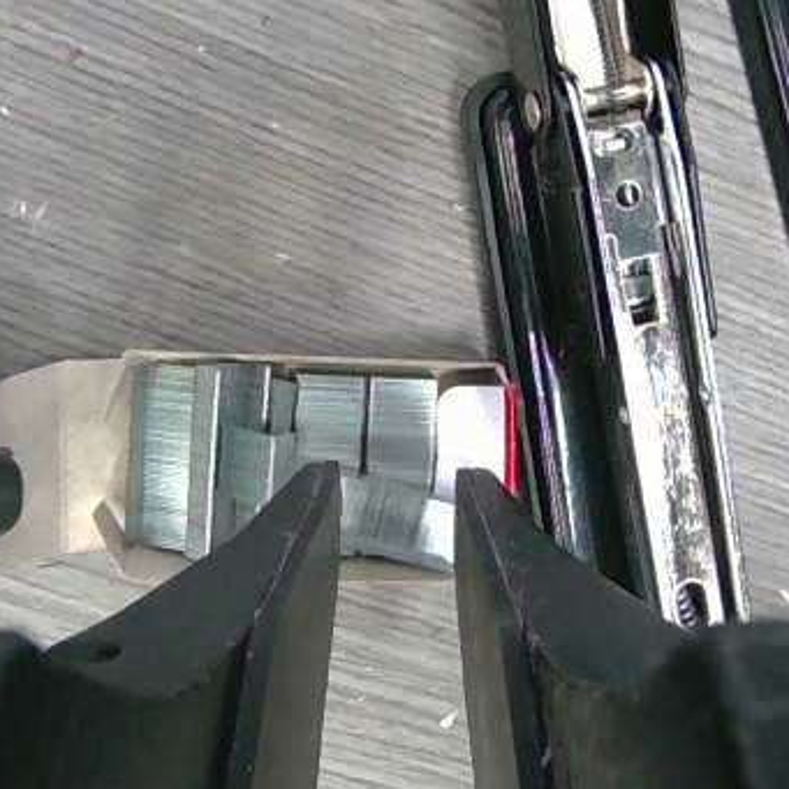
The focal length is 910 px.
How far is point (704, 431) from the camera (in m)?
0.151
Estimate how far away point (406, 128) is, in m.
0.165
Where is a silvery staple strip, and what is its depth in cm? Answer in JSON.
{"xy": [160, 413], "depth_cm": 16.2}
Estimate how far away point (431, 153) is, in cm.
16.6
